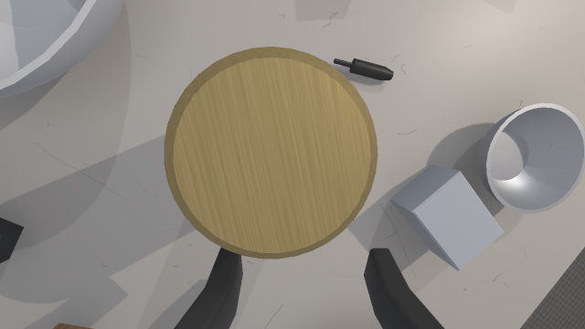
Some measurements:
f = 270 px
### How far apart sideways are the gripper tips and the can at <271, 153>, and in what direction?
It's 1.2cm left.

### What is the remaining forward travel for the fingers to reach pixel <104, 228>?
That'd be 5.7cm.

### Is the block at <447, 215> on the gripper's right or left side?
From what I can see, right.

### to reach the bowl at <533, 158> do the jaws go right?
yes

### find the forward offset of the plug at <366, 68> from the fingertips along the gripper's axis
About 10.8cm along the axis.

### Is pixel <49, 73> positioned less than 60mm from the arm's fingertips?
no

